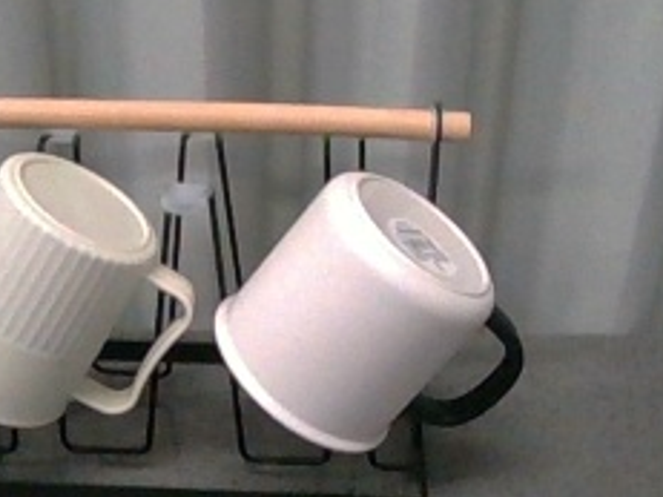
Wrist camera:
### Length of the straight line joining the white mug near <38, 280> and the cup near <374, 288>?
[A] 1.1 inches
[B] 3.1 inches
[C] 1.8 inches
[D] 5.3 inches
[D]

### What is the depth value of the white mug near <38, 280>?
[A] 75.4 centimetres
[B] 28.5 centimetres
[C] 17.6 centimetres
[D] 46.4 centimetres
[D]

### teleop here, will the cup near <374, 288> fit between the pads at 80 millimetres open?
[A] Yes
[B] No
[B]

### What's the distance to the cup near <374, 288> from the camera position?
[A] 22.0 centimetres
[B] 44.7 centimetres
[B]

